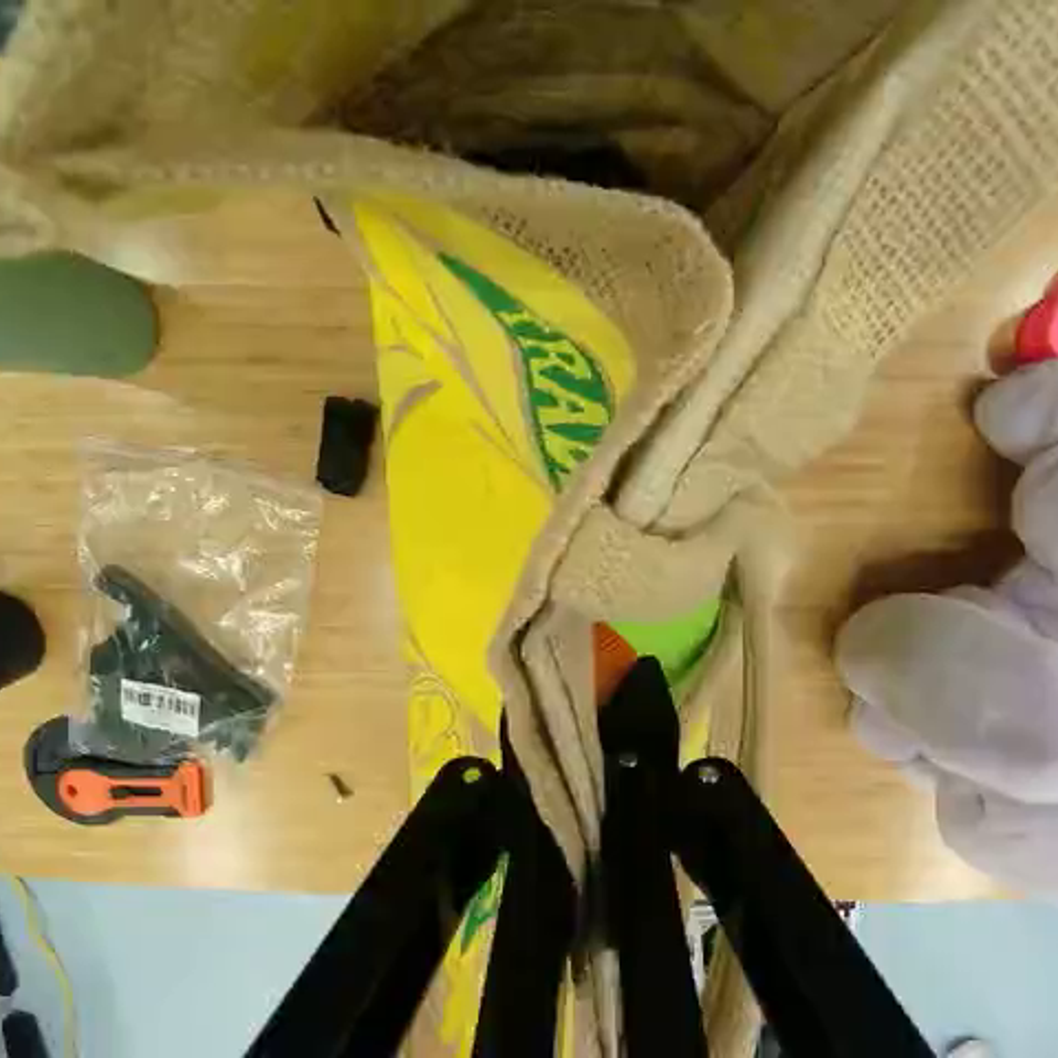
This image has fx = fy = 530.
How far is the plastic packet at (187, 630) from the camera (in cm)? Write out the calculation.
Physical size ≈ 22.4 cm
Edge pixels: (175, 759), (205, 456)
Size in the image = √((205 − 175)² + (759 − 456)²) = 304 px
Depth = focal length × physical size ÷ size in the image = 530 × 22.4 ÷ 304 = 39.1 cm
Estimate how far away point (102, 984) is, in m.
1.258
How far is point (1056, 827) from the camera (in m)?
0.235
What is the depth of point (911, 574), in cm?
37.6
